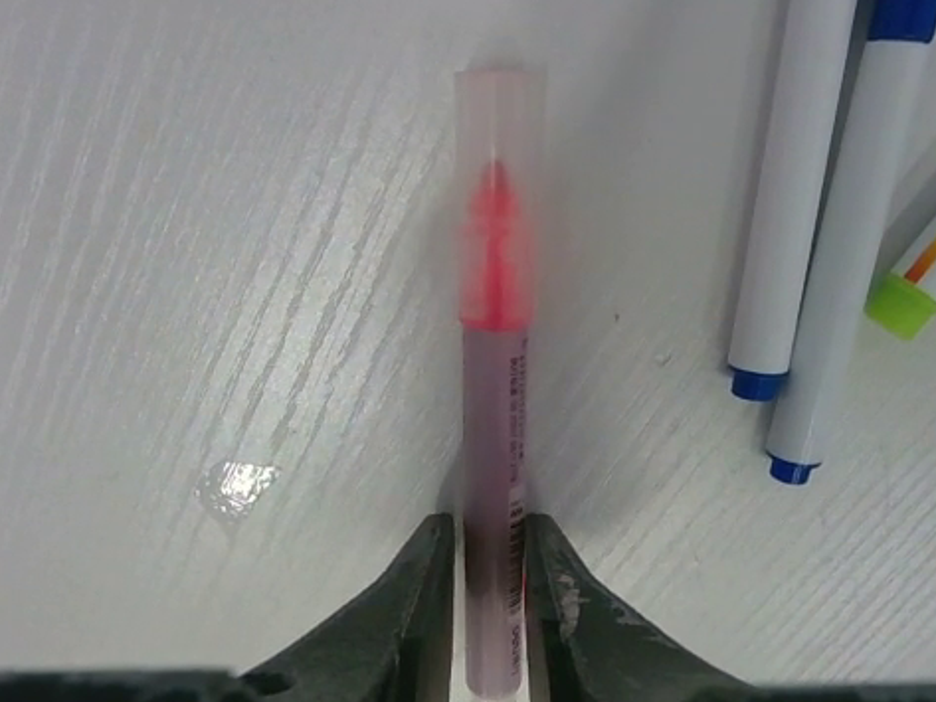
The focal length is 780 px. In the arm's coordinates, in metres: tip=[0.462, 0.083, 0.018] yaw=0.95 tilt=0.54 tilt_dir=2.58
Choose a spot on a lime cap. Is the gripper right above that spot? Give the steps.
Lime cap: pixel (903, 307)
Where the gripper would land: (486, 529)
Offset right in the picture ≈ 0.068 m
Offset up in the picture ≈ 0.045 m
Picture right, in the arm's axes = (cos(yaw), sin(yaw)) = (cos(0.95), sin(0.95)) = (0.582, 0.813)
Picture up, in the arm's axes = (-sin(yaw), cos(yaw)) = (-0.813, 0.582)
Move = offset right · picture right + offset up · picture up = 0.068 · (0.582, 0.813) + 0.045 · (-0.813, 0.582) = (0.003, 0.081) m
Goal = tip + move = (0.462, 0.083) + (0.003, 0.081) = (0.465, 0.164) m
Distance to move = √(0.003² + 0.081²) = 0.081 m
Lined up (within 0.02 m)? 0.081 ≥ 0.02, so no
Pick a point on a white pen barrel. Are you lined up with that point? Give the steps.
White pen barrel: pixel (871, 149)
Where the gripper would land: (486, 529)
Offset right in the picture ≈ 0.059 m
Offset up in the picture ≈ 0.069 m
Picture right, in the arm's axes = (cos(yaw), sin(yaw)) = (cos(0.95), sin(0.95)) = (0.582, 0.813)
Picture up, in the arm's axes = (-sin(yaw), cos(yaw)) = (-0.813, 0.582)
Move = offset right · picture right + offset up · picture up = 0.059 · (0.582, 0.813) + 0.069 · (-0.813, 0.582) = (-0.022, 0.088) m
Goal = tip + move = (0.462, 0.083) + (-0.022, 0.088) = (0.440, 0.171) m
Distance to move = √((-0.022)² + 0.088²) = 0.091 m
Lined up (within 0.02 m)? 0.091 ≥ 0.02, so no
